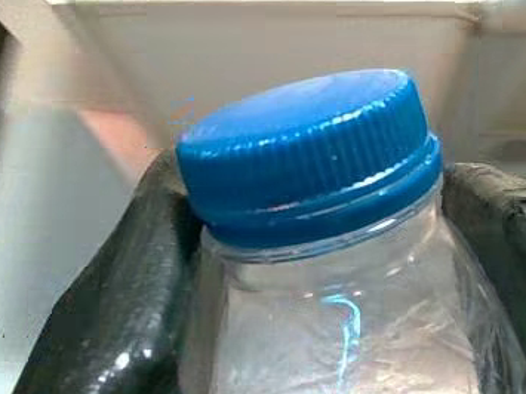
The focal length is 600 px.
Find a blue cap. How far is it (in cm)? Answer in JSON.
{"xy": [311, 139], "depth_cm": 6.5}
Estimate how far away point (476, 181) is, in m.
0.08
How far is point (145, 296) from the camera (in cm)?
6.1
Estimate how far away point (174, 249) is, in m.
0.07
